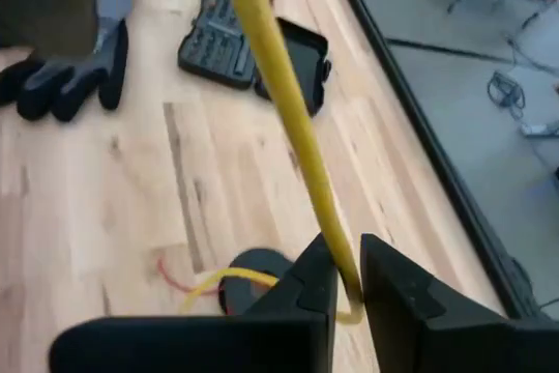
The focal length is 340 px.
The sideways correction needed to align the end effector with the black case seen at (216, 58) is 13.6 centimetres left.
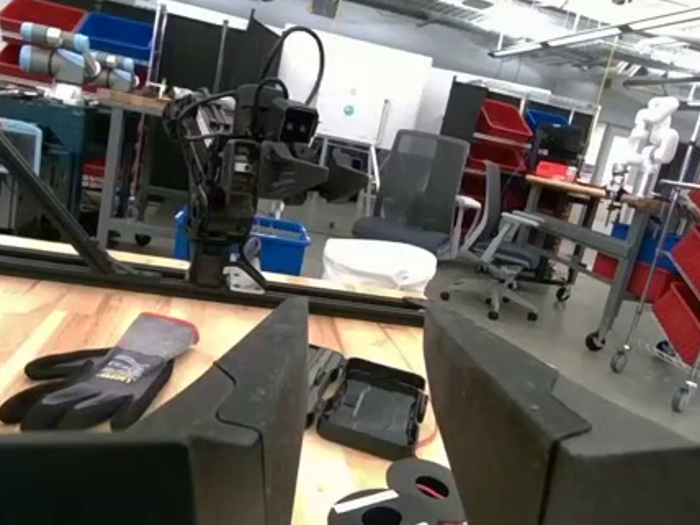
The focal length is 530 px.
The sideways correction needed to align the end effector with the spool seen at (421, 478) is 6.4 centimetres right.
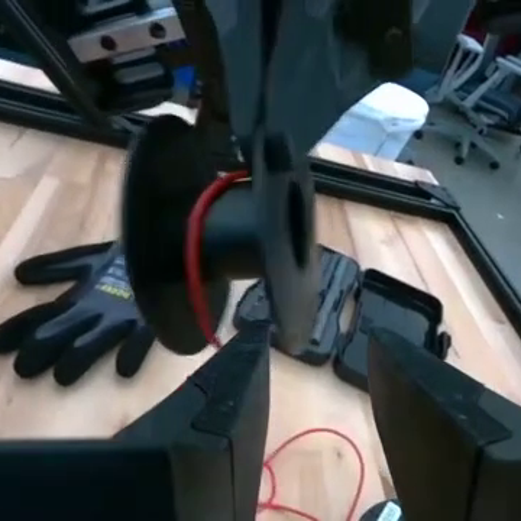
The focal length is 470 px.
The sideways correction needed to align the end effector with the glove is 16.1 centimetres left.
